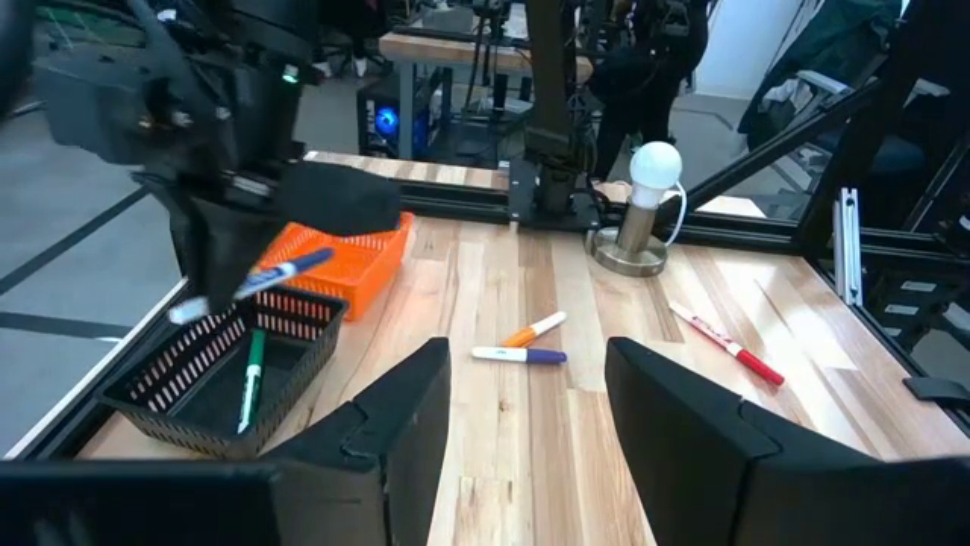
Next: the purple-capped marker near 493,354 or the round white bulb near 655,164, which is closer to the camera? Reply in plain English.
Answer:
The purple-capped marker is nearer.
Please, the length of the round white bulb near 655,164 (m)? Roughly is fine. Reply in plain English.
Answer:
Best guess, 0.08 meters.
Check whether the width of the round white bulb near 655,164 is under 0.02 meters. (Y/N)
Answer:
N.
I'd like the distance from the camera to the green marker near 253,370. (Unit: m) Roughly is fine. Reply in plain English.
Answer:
Somewhere near 0.41 meters.
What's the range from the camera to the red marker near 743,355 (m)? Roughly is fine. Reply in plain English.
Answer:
Somewhere near 0.49 meters.
